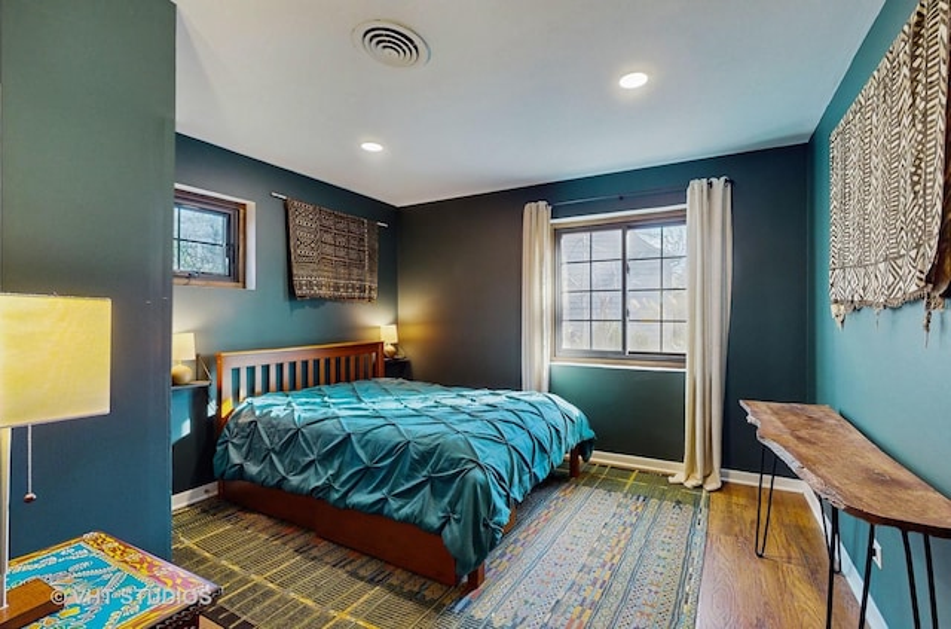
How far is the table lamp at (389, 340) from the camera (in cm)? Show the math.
Opposite edges: (388, 324), (391, 358)
Physical size ≈ 36.7 cm
Size in the image = √((391 − 388)² + (358 − 324)²) = 34 px
Focal length ≈ 430 px
Depth = focal length × physical size ÷ size in the image = 430 × 36.7 ÷ 34 = 464.1 cm
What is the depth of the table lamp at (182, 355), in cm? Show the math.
Opposite edges: (184, 332), (183, 385)
Physical size ≈ 33.5 cm
Size in the image = √((184 − 183)² + (385 − 332)²) = 53 px
Depth = focal length × physical size ÷ size in the image = 430 × 33.5 ÷ 53 = 271.8 cm
